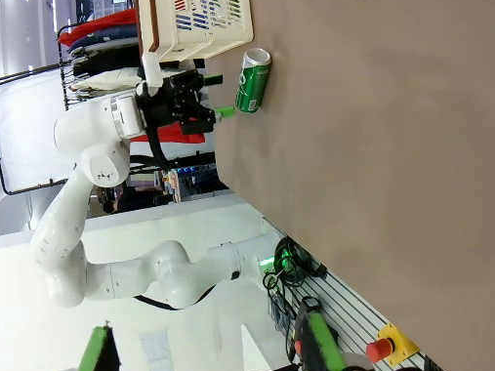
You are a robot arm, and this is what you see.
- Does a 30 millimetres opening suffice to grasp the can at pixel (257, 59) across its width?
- No.
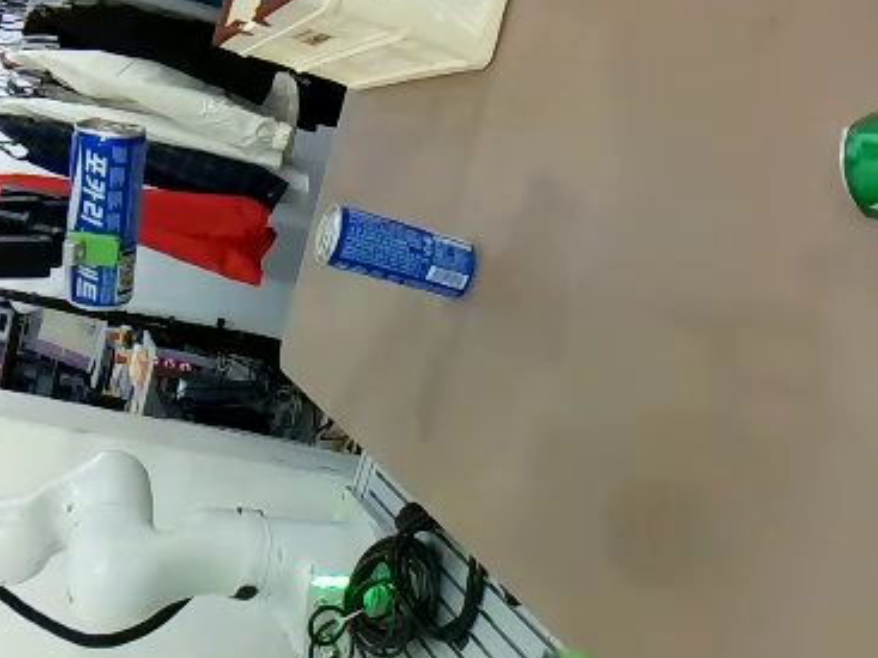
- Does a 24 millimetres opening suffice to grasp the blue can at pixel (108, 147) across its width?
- No.
